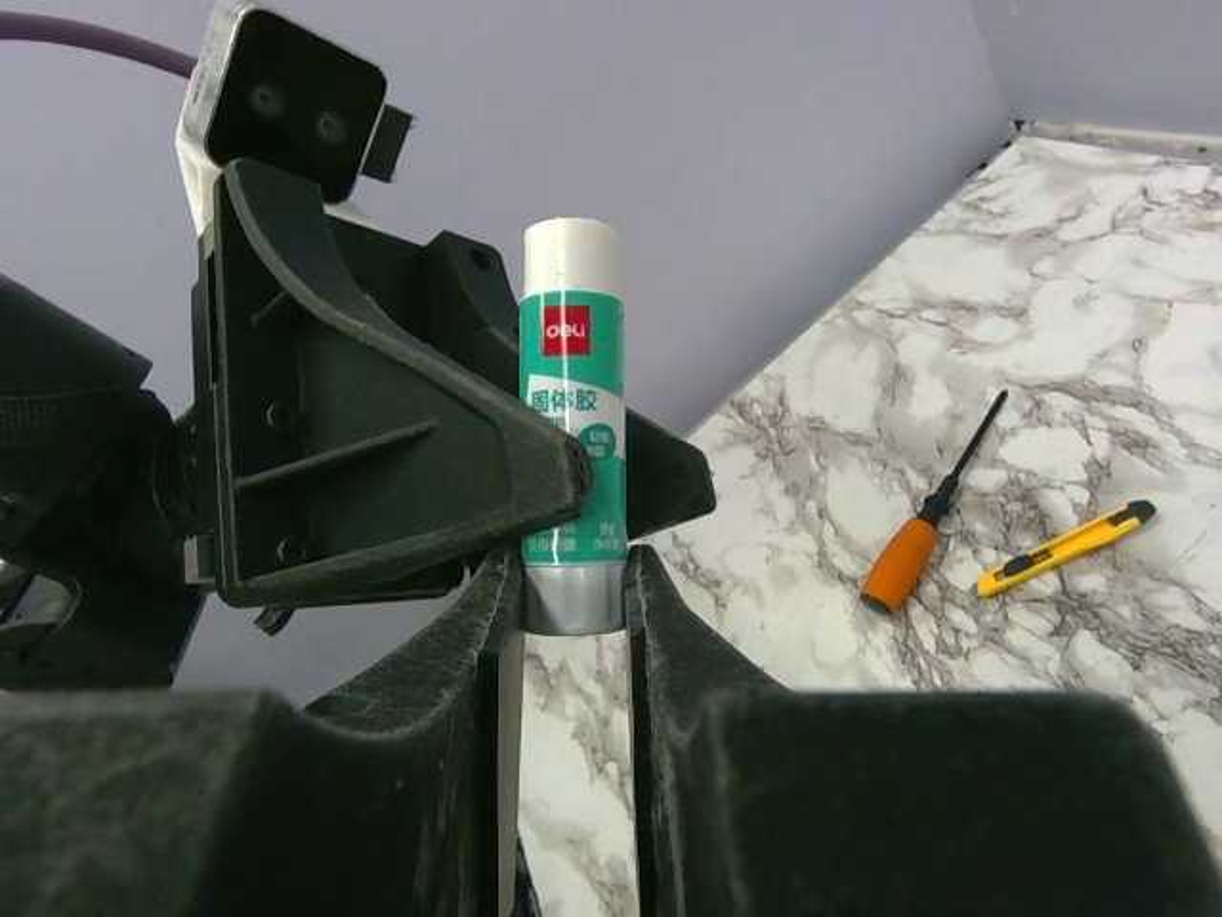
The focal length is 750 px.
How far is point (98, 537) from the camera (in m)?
0.24
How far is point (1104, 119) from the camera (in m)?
0.64
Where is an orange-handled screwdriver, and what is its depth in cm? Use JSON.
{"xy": [917, 545], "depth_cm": 47.5}
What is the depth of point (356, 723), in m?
0.07
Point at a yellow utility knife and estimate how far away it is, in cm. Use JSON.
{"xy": [1060, 549], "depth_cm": 43.5}
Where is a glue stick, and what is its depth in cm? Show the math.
Pixel: (573, 421)
Edge pixels: (571, 220), (575, 635)
Span in pixels = sqrt((575 - 571)^2 + (635 - 220)^2) = 415 px
Real span ≈ 7.4 cm
Distance = focal length * real span / span in pixels = 750 * 7.4 / 415 = 13.4 cm
